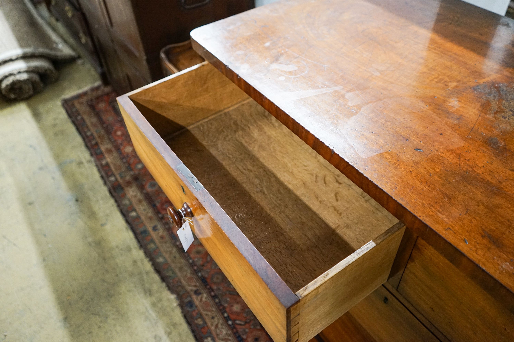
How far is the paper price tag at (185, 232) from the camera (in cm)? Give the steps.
Edges: (182, 218), (186, 251)
Actual size: about 5.9 cm
Size in the image = sqrt((186 - 182)^2 + (251 - 218)^2) = 33 px
Focal length: about 400 px
Distance from the camera = focal length * actual size / size in the image = 400 * 5.9 / 33 = 71.5 cm
